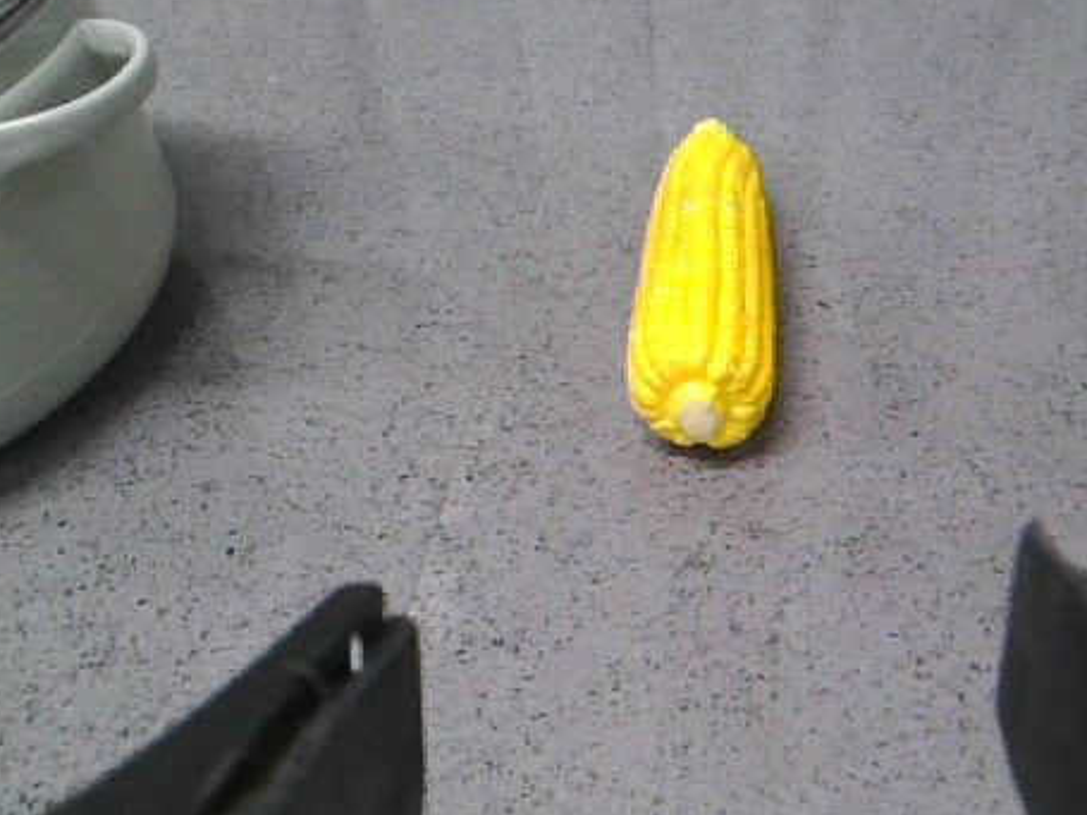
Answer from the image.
gripper aperture needed for the corn in millimetres? No need to be exact.
Answer:
I'd put it at 52 mm.
What is the distance between the camera and the corn in millimetres? No need to be exact.
Answer:
I'd estimate 391 mm.
